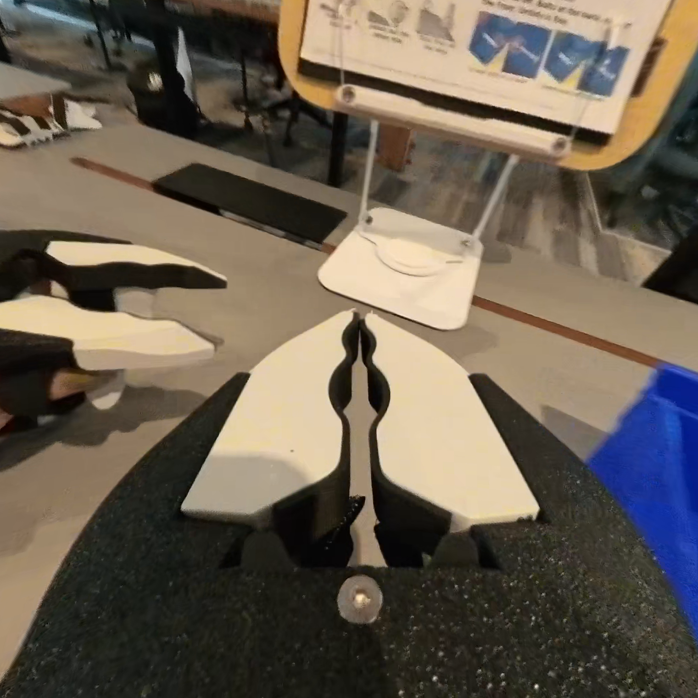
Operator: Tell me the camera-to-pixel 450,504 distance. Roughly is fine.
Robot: Roughly 6 cm.
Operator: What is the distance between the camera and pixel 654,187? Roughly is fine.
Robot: Roughly 247 cm.
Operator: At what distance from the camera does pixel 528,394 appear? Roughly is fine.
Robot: Roughly 33 cm.
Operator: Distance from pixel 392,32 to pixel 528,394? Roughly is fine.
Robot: Roughly 34 cm.
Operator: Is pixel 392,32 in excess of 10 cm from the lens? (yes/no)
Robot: Yes.
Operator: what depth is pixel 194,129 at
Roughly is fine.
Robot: Roughly 240 cm.
